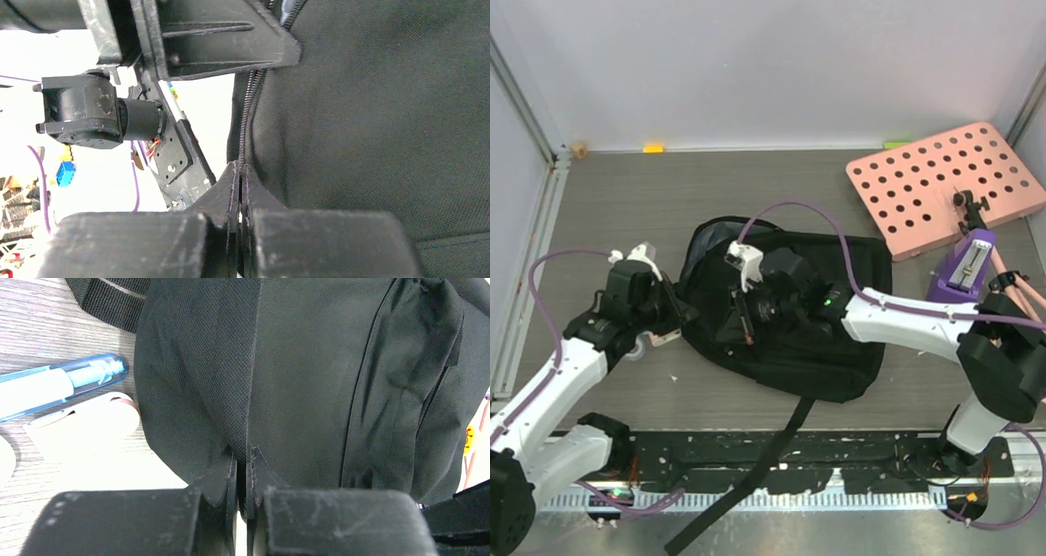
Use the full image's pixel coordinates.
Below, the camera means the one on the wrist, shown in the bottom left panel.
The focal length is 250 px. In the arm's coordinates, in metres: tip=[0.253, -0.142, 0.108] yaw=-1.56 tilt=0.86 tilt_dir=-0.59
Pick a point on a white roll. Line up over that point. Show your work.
White roll: pixel (86, 426)
Where the gripper would land: (182, 420)
Gap right in the picture ≈ -0.074 m
Gap up in the picture ≈ 0.010 m (as if seen from straight overhead; perspective puts the point's pixel below the landing spot)
Picture right, in the arm's axes = (cos(yaw), sin(yaw)) = (cos(-1.56), sin(-1.56)) = (0.011, -1.000)
Picture up, in the arm's axes = (-sin(yaw), cos(yaw)) = (1.000, 0.011)
Move = gap right × picture right + gap up × picture up = -0.074 × (0.011, -1.000) + 0.010 × (1.000, 0.011) = (0.009, 0.074) m
New position = tip + move = (0.253, -0.142) + (0.009, 0.074) = (0.262, -0.068) m
Length of the move = √(0.009² + 0.074²) = 0.075 m
Lined up to begin with (within 0.02 m)? 0.075 ≥ 0.02, so no
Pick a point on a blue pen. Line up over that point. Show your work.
Blue pen: pixel (63, 382)
Where the gripper would land: (182, 420)
Gap right in the picture ≈ -0.084 m
Gap up in the picture ≈ 0.037 m
Picture right, in the arm's axes = (cos(yaw), sin(yaw)) = (cos(-1.56), sin(-1.56)) = (0.011, -1.000)
Picture up, in the arm's axes = (-sin(yaw), cos(yaw)) = (1.000, 0.011)
Move = gap right × picture right + gap up × picture up = -0.084 × (0.011, -1.000) + 0.037 × (1.000, 0.011) = (0.036, 0.084) m
New position = tip + move = (0.253, -0.142) + (0.036, 0.084) = (0.289, -0.058) m
Length of the move = √(0.036² + 0.084²) = 0.091 m
Lined up to begin with (within 0.02 m)? 0.091 ≥ 0.02, so no
